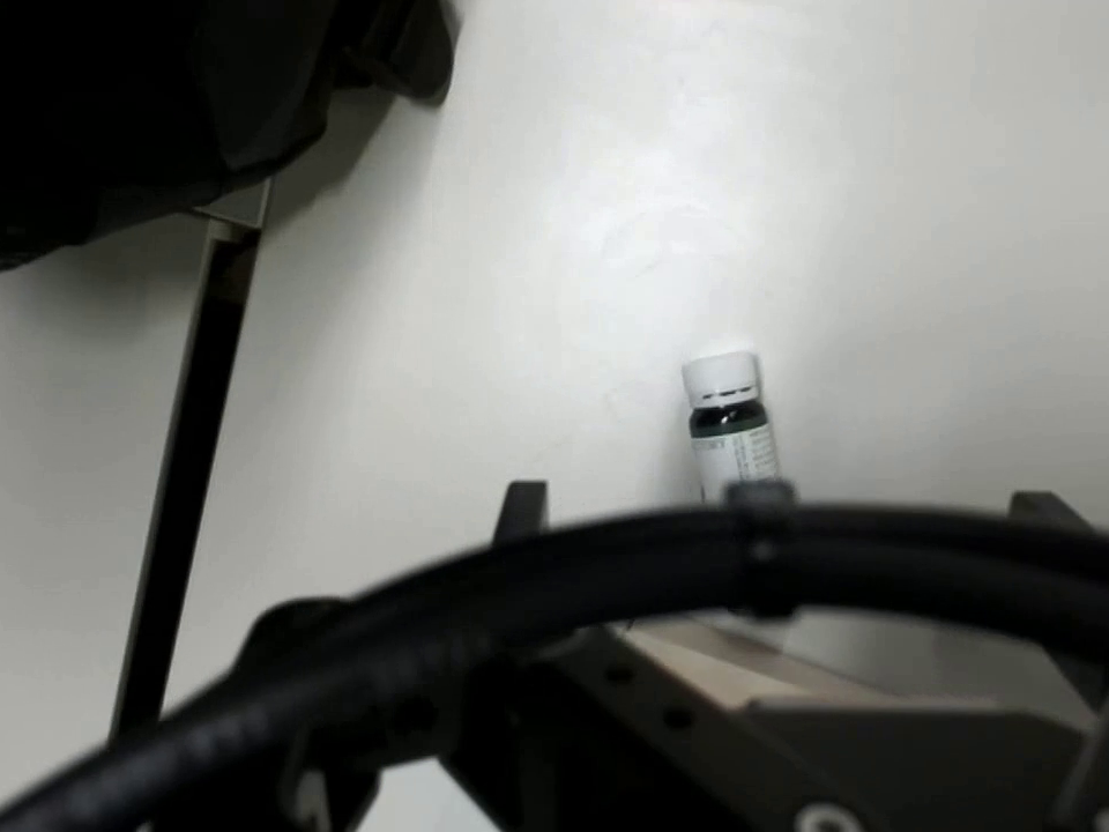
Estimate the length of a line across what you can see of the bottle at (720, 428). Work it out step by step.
Physical span ≈ 2.4 cm
Edges: (690, 434), (767, 419)
Apparent span = √((767 − 690)² + (434 − 419)²) = 78 px
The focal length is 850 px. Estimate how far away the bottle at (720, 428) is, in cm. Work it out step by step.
Depth = focal length × physical span / apparent span = 850 × 2.4 / 78 = 26.2 cm
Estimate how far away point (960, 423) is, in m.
0.26
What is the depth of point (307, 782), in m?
0.08
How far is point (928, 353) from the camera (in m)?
0.26
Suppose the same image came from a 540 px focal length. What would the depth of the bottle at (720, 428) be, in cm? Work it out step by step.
Depth = focal length × physical span / apparent span = 540 × 2.4 / 78 = 16.6 cm
